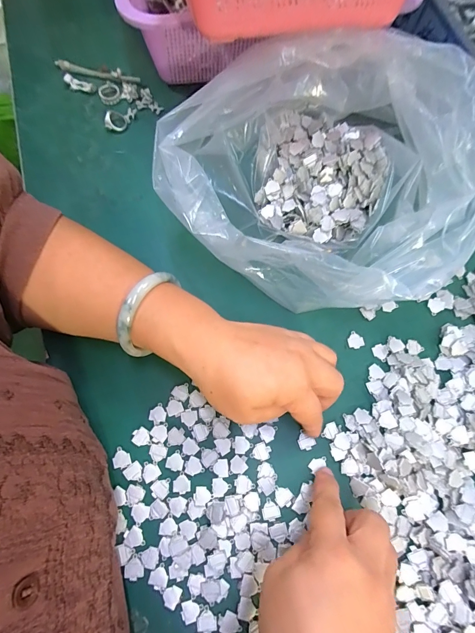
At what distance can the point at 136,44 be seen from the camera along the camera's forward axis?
43.0cm

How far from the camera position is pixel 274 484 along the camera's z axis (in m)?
0.254

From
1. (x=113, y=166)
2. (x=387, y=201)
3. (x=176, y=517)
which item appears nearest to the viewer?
(x=176, y=517)

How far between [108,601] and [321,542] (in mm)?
133

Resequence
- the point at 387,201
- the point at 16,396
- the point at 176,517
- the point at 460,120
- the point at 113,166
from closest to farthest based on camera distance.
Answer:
1. the point at 16,396
2. the point at 176,517
3. the point at 460,120
4. the point at 387,201
5. the point at 113,166

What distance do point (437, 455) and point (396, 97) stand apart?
1.030ft

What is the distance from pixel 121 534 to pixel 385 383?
24.8cm

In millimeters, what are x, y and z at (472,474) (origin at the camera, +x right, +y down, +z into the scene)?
(189, 129, 262)

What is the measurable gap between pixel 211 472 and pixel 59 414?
12.5 cm

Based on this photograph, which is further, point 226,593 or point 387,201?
point 387,201

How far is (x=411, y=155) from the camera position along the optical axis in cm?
31.6

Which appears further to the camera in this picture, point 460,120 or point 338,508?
point 460,120

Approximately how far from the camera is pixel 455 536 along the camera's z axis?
0.789ft

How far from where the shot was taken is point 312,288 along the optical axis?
11.06 inches

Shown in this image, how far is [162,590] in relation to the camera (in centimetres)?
22.2

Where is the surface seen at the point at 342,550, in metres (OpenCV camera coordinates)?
(0.061, 0.138, 0.184)

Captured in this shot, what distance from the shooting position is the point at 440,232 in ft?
0.898

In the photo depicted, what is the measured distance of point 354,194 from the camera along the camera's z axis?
0.316 m

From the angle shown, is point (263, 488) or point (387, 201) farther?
point (387, 201)

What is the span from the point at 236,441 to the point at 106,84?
1.350 ft

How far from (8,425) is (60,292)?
105mm

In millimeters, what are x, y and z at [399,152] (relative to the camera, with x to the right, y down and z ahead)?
(147, -147, 318)

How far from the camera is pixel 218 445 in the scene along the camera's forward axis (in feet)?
0.860
